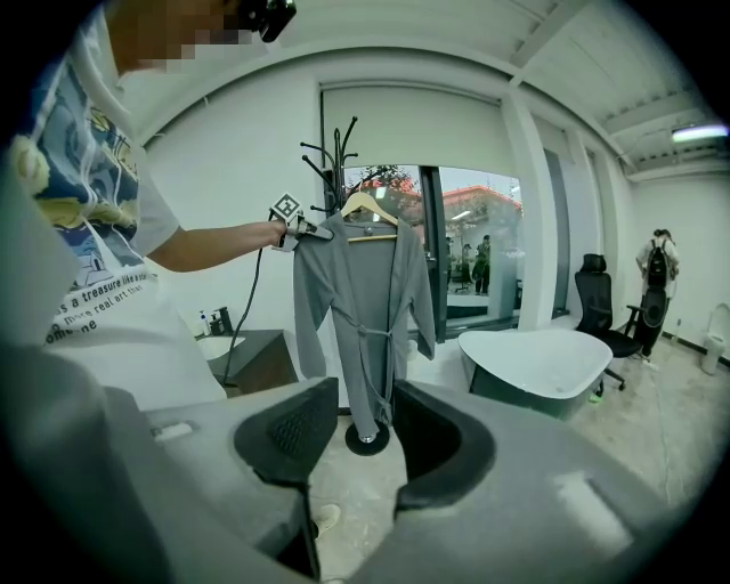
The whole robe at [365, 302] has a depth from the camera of 596 millimeters.
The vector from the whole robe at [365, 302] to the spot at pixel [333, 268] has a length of 165 millimeters.
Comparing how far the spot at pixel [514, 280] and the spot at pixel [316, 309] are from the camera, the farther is the spot at pixel [514, 280].
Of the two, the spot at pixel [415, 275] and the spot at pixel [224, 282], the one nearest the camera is the spot at pixel [415, 275].
